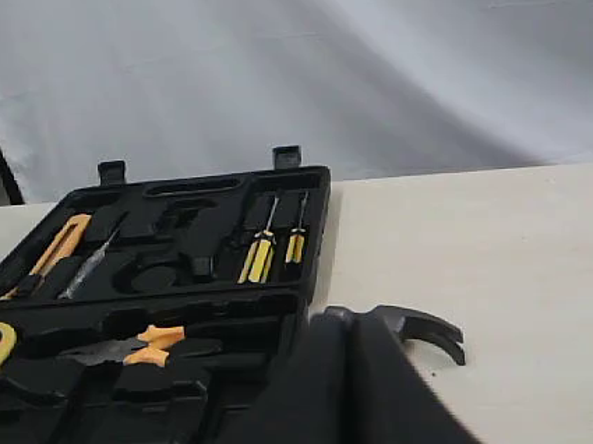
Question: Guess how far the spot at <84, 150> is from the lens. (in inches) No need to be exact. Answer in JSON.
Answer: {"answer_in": 42}

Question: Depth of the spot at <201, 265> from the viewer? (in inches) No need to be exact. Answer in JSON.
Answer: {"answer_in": 22}

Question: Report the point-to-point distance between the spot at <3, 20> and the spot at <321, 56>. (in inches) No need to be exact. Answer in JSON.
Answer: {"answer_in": 18}

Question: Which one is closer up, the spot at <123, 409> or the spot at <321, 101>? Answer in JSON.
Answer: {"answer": "spot at <123, 409>"}

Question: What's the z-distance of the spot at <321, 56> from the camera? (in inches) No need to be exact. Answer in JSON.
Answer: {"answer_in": 37}

